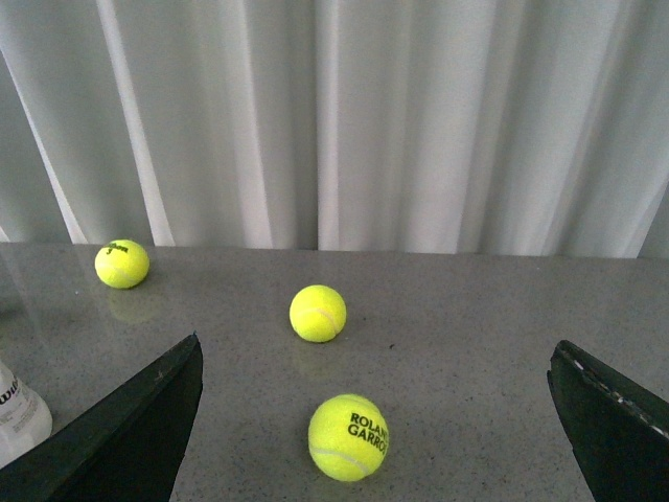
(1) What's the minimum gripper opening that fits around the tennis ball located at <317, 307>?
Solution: I'd put it at 65 millimetres.
